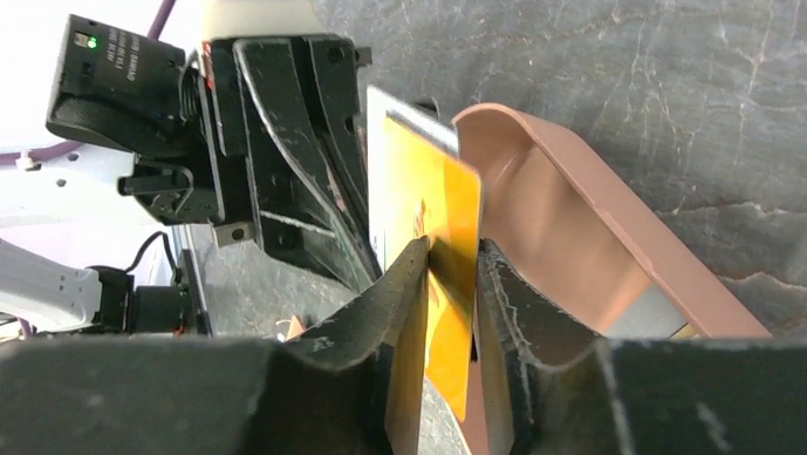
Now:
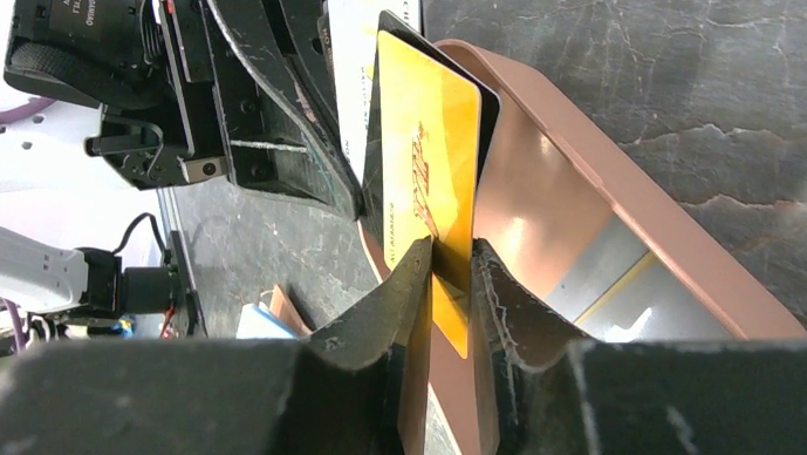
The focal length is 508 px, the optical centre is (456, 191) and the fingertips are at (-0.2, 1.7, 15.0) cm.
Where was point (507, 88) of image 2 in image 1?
[542, 146]
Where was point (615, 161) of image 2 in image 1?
[650, 226]
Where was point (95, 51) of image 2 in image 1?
[134, 103]
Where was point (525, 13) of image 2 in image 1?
[561, 73]
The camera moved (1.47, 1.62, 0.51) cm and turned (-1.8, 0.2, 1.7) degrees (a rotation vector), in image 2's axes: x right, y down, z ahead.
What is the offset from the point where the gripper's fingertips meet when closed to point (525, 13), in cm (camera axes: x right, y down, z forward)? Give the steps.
In image 1: (561, 73)
Lens distortion: small
Corrected for the turn = (561, 73) rotated by (1.8, -0.2, -1.7) degrees = (556, 53)
Disparity in y = 53 - 13 = 40 px
Pixels from centre = 53 - 191 = -138 px
Depth = (focal length * move down - pixels from centre * move ahead) / disparity = (508 * 1.62 - (-138) * 0.51) / 40 = (822.96 - (-70.38)) / 40 = 893.34 / 40 = 22.3 cm
Right of the camera = (x - centre x) * depth / focal length = (525 - 456) * 22.3 / 508 = 3.0 cm
Down from the camera = (y - centre y) * depth / focal length = (13 - 191) * 22.3 / 508 = -7.8 cm
Offset = (right, down, depth) - fingertips = (3.0, -7.8, 22.3) - (-0.2, 1.7, 15.0) = (3.2, -9.5, 7.3) cm
Between the fingers? no
